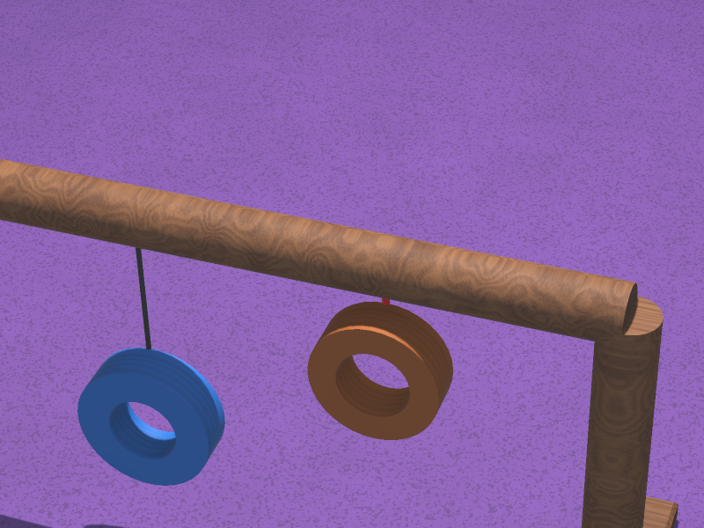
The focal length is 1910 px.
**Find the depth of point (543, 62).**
The estimated depth of point (543, 62) from the camera is 123.2 centimeters.

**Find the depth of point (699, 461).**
The estimated depth of point (699, 461) from the camera is 92.3 centimeters.

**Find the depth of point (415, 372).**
The estimated depth of point (415, 372) from the camera is 76.0 centimeters.

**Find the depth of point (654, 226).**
The estimated depth of point (654, 226) from the camera is 108.1 centimeters.

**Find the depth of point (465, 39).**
The estimated depth of point (465, 39) from the camera is 125.8 centimeters.

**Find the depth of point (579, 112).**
The estimated depth of point (579, 112) from the camera is 118.2 centimeters.

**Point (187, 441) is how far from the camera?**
From where the picture was taken, point (187, 441) is about 83.0 centimeters away.

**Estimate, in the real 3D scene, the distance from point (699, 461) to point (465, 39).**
Between point (699, 461) and point (465, 39), the distance is 42.5 centimeters.

